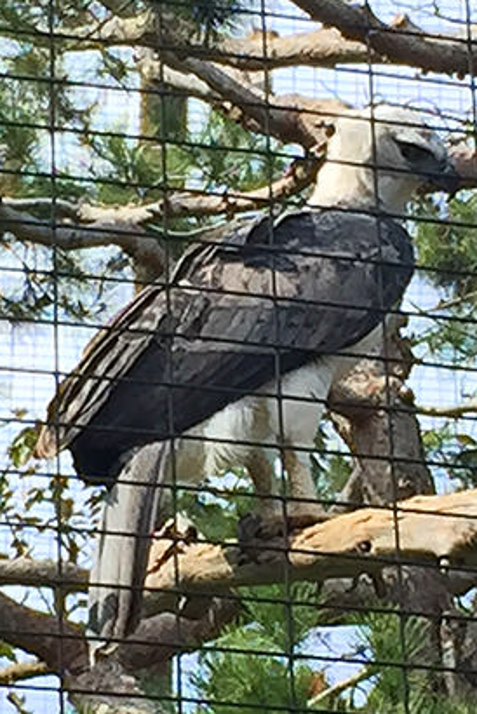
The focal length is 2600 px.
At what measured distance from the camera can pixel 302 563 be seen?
11.0ft

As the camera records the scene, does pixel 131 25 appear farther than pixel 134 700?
Yes

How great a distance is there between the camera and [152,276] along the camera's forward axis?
15.7 feet

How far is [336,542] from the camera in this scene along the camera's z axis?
3.33m

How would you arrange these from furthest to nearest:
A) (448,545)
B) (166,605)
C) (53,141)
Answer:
(166,605) → (448,545) → (53,141)

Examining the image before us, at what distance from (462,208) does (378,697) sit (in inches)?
95.6

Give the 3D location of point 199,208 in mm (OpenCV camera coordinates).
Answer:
(-73, -278, 4856)

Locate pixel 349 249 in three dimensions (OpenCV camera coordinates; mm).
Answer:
(184, -178, 4310)

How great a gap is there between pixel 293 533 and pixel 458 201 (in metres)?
2.07

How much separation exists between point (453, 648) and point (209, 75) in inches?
45.9

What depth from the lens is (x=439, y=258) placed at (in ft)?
17.3

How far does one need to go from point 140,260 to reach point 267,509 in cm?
76

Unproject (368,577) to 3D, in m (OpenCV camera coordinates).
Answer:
(0.21, 0.35, 4.17)

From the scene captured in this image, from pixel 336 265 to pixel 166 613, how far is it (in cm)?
63

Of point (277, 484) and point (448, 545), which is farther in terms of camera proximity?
point (277, 484)

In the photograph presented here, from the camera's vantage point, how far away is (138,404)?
3885mm

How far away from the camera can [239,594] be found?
3.44 m

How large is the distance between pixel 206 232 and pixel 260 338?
30cm

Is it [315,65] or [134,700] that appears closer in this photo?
[134,700]

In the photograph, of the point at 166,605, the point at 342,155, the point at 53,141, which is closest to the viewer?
the point at 53,141

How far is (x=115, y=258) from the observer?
16.5 feet

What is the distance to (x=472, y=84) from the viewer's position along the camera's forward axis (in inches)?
113

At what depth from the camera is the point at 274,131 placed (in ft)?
16.9
